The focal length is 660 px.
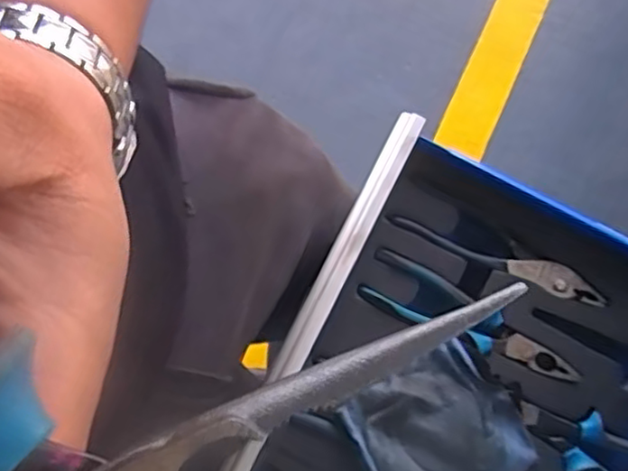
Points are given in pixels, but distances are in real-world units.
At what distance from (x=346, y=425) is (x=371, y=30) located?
1044mm

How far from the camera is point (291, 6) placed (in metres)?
1.435

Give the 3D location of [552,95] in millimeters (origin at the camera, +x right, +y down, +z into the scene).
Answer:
(521, -306, 1448)

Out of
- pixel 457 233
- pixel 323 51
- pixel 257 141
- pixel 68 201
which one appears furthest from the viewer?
pixel 323 51

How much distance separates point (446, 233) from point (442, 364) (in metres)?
0.117

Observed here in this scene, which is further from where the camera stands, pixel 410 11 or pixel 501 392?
pixel 410 11

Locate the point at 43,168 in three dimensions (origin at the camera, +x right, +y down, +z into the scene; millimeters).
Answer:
(-50, -13, 122)

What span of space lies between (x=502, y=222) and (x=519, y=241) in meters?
0.023

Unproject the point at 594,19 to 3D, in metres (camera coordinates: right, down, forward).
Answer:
(0.623, -0.481, 1.477)

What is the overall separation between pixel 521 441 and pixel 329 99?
3.307 feet

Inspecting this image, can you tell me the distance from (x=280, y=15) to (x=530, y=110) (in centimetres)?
58.4

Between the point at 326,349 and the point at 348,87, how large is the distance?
962 millimetres

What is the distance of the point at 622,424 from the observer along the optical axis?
0.567 meters

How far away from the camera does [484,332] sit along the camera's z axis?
576 mm

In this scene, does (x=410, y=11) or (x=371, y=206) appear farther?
(x=410, y=11)

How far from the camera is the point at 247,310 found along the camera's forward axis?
519 mm

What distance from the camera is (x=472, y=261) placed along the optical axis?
23.10 inches

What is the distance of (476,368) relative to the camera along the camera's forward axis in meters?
0.554

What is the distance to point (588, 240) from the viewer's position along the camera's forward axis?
590mm

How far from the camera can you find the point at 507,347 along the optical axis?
57.0 cm

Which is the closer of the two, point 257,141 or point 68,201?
point 68,201

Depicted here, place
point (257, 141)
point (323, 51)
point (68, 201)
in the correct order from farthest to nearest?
point (323, 51) > point (257, 141) > point (68, 201)

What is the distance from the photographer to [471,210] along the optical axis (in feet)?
1.960
